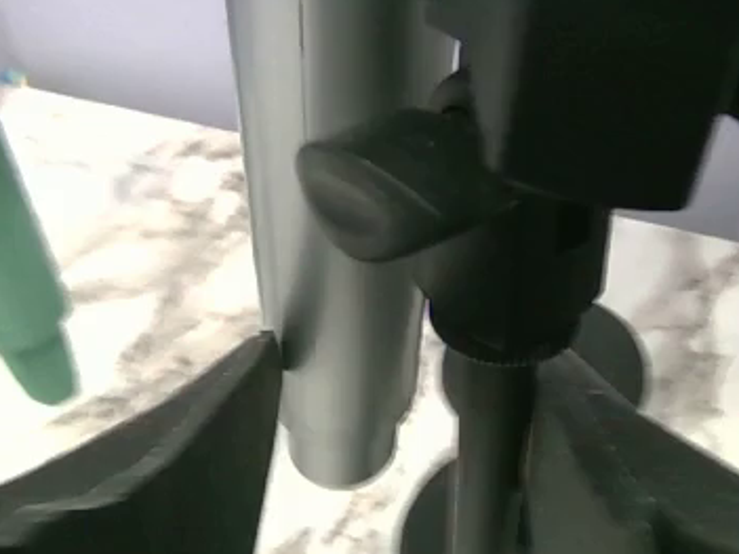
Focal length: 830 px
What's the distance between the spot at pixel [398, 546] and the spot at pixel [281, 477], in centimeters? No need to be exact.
Approximately 7 centimeters.
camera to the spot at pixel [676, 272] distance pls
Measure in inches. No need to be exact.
Looks like 20 inches.
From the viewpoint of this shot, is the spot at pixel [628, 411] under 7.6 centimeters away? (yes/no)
no
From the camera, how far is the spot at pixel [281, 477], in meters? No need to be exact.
I'd estimate 0.40 meters.
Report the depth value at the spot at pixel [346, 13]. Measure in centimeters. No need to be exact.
Close to 10 centimeters.
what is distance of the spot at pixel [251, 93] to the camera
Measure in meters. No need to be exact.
That's 0.12 meters.
